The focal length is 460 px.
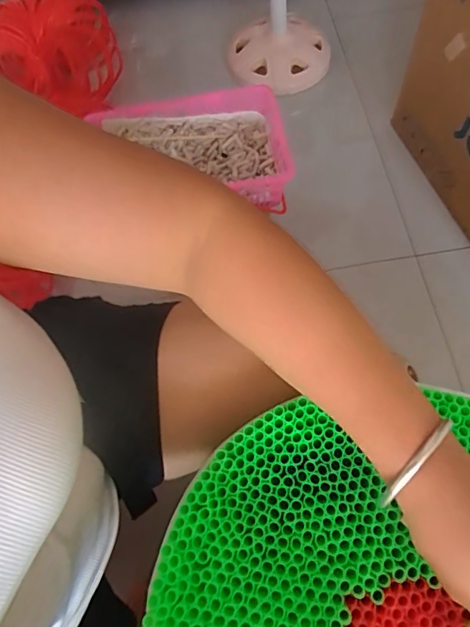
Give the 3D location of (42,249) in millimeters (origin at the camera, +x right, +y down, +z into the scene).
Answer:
(-105, -36, 259)

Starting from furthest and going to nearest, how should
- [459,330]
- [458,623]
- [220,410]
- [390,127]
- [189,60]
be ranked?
[189,60], [390,127], [459,330], [220,410], [458,623]

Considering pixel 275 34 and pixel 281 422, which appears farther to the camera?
pixel 275 34

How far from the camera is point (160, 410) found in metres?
0.445

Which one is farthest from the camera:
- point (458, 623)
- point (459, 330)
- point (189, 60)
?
point (189, 60)

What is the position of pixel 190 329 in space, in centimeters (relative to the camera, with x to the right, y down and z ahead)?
(-4.0, 1.4, 43.5)

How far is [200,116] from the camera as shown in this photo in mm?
773

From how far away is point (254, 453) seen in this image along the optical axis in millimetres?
364

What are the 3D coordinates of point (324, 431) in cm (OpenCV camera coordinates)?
(7.1, 9.1, 36.5)

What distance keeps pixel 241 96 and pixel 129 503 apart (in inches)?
24.77

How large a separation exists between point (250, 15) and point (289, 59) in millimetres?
252

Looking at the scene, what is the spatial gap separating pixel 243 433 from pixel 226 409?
0.208 feet

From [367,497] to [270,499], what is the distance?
7.2 centimetres

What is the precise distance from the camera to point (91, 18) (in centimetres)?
115.1

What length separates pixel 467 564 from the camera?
240 mm

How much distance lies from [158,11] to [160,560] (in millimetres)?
1486

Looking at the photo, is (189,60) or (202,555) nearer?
(202,555)

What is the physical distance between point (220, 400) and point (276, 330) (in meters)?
0.157

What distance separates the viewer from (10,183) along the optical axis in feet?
0.749

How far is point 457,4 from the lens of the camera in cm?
75.5

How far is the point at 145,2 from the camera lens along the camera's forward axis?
1.331m

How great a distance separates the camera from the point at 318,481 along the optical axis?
1.165ft

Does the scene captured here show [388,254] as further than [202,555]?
Yes
